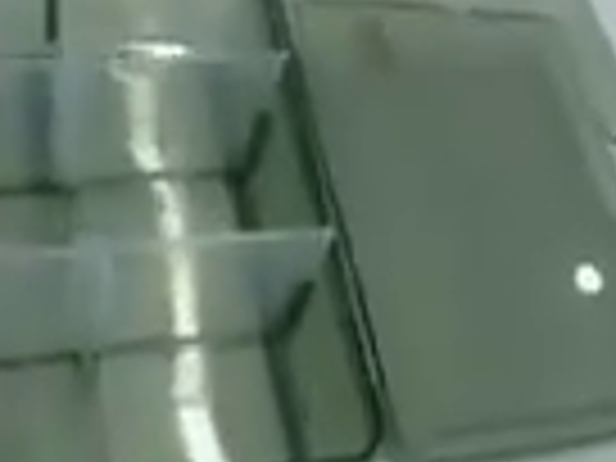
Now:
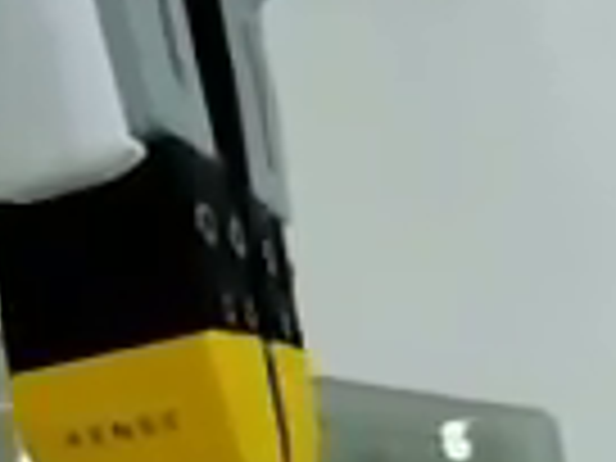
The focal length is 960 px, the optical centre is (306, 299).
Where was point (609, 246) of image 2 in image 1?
out of view
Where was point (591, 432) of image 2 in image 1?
out of view
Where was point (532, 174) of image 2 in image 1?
out of view
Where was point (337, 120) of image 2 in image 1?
out of view
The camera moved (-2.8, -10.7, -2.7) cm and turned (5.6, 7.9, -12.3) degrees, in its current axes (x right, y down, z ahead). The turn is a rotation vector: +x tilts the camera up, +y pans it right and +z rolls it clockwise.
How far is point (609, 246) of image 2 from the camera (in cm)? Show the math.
Same point in image 1: out of view, so can't triangulate
Depth ≈ 48.6 cm
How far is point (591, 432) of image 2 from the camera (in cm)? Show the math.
Same point in image 1: out of view, so can't triangulate
Depth ≈ 41.6 cm
